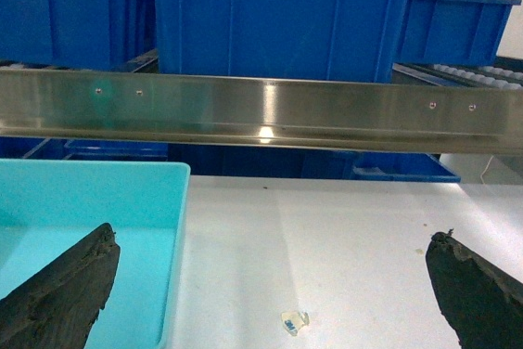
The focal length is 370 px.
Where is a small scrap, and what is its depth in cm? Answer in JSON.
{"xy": [293, 321], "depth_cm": 38.0}
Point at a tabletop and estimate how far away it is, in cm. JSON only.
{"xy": [350, 248], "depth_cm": 48.3}
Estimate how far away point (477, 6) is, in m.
0.89
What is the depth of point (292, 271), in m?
0.44
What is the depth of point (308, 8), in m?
0.48
